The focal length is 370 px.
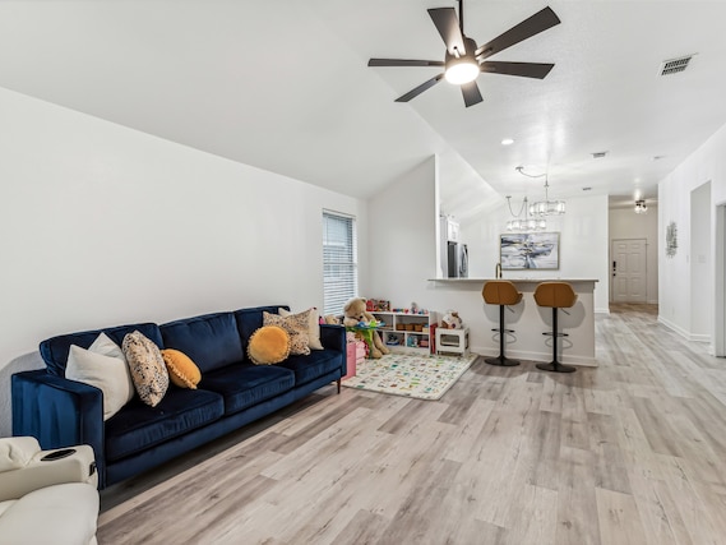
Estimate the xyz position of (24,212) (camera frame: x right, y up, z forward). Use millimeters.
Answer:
(-2148, 382, 2451)

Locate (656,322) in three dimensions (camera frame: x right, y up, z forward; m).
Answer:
(6.06, -1.03, 7.34)

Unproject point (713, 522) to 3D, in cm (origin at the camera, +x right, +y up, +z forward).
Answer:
(172, -123, 174)

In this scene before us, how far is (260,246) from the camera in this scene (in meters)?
4.19

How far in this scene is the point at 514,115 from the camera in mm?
4175

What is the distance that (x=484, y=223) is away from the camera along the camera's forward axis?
32.7ft

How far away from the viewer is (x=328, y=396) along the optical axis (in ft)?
12.1

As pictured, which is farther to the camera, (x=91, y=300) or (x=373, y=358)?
(x=373, y=358)

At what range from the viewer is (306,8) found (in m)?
2.54

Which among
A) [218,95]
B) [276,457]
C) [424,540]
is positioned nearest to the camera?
[424,540]

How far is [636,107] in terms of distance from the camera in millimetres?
3927

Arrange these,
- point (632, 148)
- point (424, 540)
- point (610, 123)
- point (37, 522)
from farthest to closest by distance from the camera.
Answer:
point (632, 148)
point (610, 123)
point (424, 540)
point (37, 522)

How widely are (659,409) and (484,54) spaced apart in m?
3.26

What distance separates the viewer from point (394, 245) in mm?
5764

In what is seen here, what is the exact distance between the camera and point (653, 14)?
2468 millimetres

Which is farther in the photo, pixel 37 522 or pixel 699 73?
pixel 699 73

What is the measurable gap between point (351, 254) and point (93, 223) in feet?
11.4

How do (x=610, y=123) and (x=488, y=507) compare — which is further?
(x=610, y=123)

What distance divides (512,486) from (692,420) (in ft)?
6.38

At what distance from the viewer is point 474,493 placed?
6.78 ft

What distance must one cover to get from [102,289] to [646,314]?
10.2 metres

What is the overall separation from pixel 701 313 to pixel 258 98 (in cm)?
703

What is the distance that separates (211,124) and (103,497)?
2.80 meters
